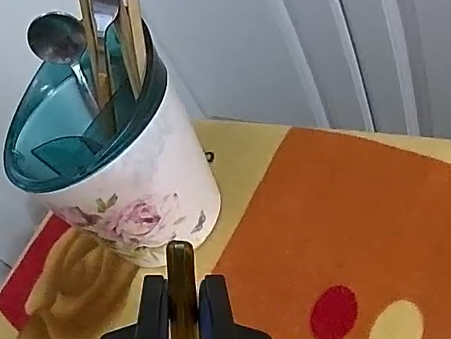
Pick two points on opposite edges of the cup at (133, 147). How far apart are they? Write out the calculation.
Physical span ≈ 10.1 cm
Edges: (33, 194), (190, 121)
Span in pixels = √((190 − 33)² + (194 − 121)²) = 173 px
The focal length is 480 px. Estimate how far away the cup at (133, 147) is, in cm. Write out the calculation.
Distance from the camera = focal length × physical span / span in pixels = 480 × 10.1 / 173 = 28.0 cm
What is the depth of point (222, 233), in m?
0.329
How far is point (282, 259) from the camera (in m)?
0.294
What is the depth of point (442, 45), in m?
0.519
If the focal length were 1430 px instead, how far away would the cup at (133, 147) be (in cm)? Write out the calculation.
Distance from the camera = focal length × physical span / span in pixels = 1430 × 10.1 / 173 = 83.5 cm
